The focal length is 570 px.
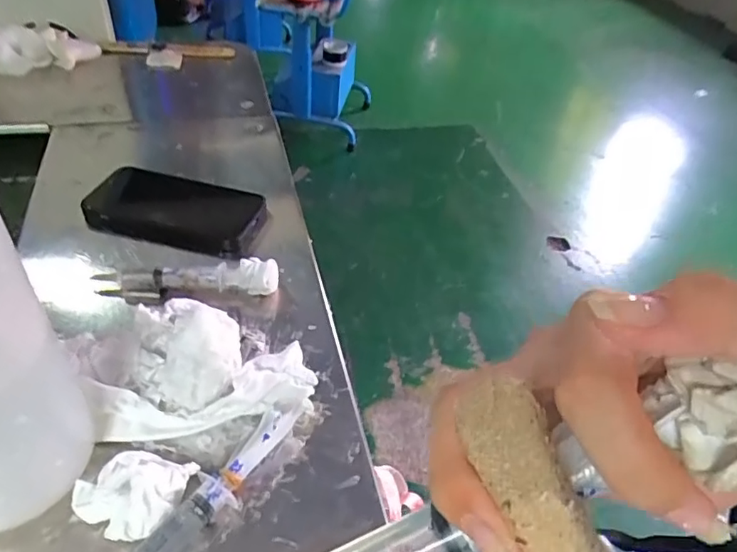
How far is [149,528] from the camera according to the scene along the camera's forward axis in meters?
0.29

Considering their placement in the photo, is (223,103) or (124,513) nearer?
(124,513)

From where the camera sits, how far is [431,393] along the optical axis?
1300 mm

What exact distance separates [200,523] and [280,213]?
0.938ft

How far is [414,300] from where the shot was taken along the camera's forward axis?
1510 mm

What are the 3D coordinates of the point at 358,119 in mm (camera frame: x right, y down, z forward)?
(-41, -644, 2331)

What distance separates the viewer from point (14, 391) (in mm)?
262

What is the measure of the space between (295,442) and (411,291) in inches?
46.29

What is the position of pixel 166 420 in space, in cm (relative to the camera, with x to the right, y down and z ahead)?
(-11.9, 8.5, 33.3)

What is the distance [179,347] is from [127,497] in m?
0.09

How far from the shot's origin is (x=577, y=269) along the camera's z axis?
5.533 ft

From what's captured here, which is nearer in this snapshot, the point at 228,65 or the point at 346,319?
the point at 228,65

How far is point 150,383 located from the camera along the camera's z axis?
34.7 centimetres

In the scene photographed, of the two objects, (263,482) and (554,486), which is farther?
(263,482)

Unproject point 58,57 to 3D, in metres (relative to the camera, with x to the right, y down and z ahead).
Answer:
(-0.376, -0.266, 0.690)

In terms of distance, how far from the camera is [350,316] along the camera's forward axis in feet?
4.31

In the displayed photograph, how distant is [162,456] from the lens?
12.82 inches

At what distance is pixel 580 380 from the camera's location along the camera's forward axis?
0.444ft

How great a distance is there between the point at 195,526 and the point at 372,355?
3.312ft

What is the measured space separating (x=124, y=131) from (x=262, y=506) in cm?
44.9

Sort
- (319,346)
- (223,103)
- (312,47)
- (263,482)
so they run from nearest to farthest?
(263,482) < (319,346) < (223,103) < (312,47)

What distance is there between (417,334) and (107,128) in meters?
0.94

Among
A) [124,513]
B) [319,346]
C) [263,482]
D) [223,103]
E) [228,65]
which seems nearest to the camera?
[124,513]
